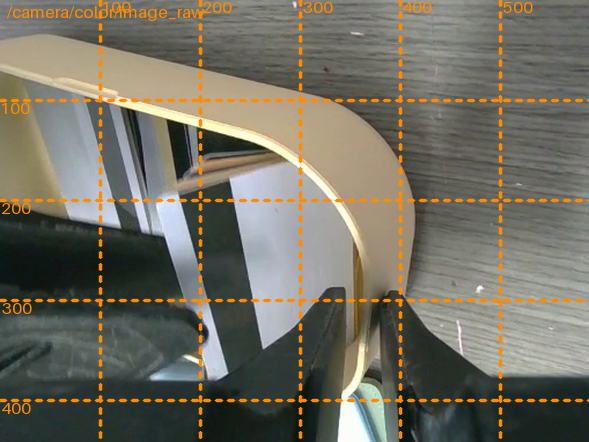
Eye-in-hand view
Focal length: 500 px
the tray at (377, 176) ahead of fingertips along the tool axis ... 0.02 m
